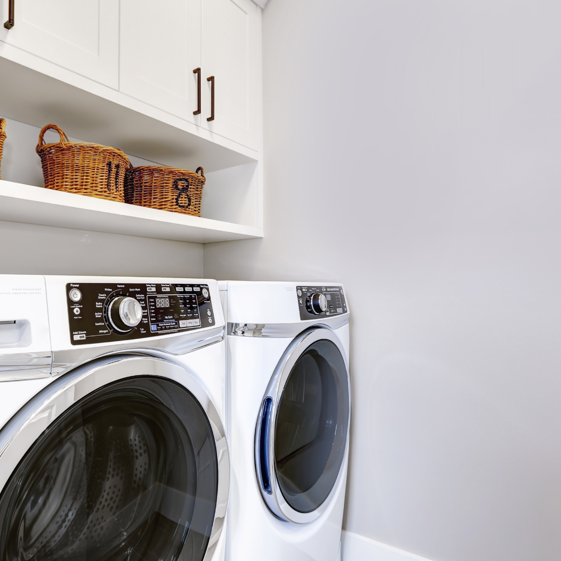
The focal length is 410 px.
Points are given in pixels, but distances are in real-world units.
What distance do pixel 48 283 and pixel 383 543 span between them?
4.79 ft

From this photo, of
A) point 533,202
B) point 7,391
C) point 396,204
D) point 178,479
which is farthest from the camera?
point 396,204

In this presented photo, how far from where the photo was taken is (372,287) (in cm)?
152

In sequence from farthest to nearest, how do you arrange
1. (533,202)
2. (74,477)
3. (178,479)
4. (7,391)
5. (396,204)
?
(396,204)
(533,202)
(178,479)
(74,477)
(7,391)

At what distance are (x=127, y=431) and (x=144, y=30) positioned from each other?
1172mm

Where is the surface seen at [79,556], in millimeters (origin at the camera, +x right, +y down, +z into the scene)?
(-353, 484, 705)

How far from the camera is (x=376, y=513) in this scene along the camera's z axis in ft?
4.86

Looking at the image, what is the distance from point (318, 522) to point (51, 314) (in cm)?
107

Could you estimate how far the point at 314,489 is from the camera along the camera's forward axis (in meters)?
1.27

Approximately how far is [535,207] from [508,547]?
104 centimetres

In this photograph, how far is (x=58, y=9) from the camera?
40.6 inches

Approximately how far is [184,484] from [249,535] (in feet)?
0.93

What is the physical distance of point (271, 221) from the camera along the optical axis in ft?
5.80

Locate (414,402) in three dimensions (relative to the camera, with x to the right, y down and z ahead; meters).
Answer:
(0.47, 0.43, 1.42)

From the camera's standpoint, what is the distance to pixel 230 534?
3.28 feet

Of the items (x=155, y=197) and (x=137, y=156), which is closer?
(x=155, y=197)

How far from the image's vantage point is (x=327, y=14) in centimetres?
162

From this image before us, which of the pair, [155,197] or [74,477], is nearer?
[74,477]

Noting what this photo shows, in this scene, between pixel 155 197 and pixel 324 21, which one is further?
pixel 324 21

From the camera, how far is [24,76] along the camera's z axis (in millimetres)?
1029

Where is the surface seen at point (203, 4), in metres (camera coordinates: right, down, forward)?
(-0.28, -1.00, 1.47)

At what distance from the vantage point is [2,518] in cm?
56

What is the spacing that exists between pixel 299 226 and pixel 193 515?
113 cm
